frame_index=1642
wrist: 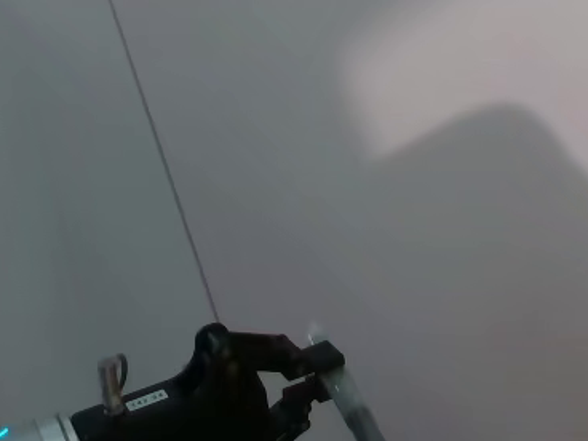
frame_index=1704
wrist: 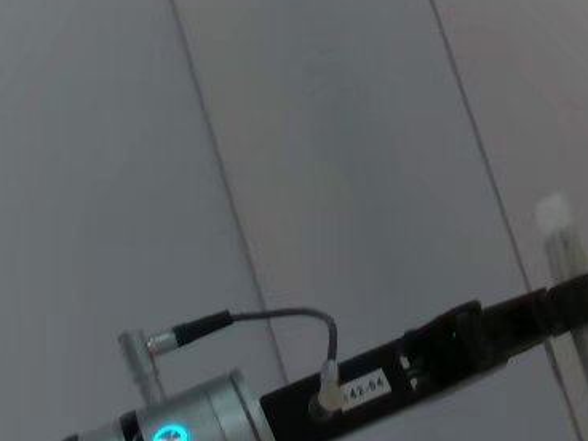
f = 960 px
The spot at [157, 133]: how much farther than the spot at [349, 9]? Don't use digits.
twenty-two centimetres
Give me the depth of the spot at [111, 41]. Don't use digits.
one hundred two centimetres
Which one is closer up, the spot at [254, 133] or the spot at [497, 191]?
the spot at [497, 191]
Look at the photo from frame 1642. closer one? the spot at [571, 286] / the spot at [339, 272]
the spot at [571, 286]
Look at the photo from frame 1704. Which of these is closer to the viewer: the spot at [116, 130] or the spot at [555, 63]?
the spot at [555, 63]
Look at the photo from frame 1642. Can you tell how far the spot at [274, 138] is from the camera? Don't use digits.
seventy-three centimetres
